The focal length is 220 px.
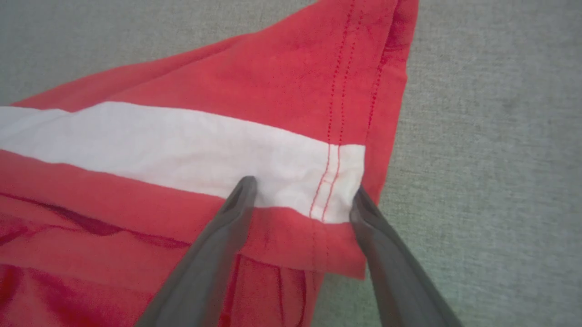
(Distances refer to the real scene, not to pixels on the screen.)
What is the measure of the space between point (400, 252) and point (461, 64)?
93 mm

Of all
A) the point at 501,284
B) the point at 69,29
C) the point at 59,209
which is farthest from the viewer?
the point at 69,29

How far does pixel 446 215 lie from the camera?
0.296 feet

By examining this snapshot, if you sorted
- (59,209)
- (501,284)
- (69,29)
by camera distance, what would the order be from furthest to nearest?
1. (69,29)
2. (59,209)
3. (501,284)

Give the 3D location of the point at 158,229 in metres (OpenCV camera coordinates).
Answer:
(-0.067, 0.033, 0.112)

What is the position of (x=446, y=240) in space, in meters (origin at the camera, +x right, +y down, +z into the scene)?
(0.062, 0.031, 0.089)

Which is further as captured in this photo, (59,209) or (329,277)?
(59,209)

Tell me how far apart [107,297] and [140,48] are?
150mm

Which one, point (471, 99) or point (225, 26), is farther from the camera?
point (225, 26)

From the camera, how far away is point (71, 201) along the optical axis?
0.395 feet

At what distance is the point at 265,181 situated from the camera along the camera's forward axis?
0.342ft

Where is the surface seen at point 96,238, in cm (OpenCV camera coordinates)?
(-10.8, 4.2, 12.0)

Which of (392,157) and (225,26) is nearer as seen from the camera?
(392,157)

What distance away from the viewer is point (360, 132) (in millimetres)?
103

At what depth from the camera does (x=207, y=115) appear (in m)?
0.114

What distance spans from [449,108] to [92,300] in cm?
19.9

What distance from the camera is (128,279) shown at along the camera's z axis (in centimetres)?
11.0

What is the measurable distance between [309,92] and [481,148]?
78mm

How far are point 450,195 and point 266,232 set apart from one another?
0.257ft

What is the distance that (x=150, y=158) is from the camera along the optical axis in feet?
0.385

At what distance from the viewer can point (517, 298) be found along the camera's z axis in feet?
0.263

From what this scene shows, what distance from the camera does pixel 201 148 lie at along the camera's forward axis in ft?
0.372
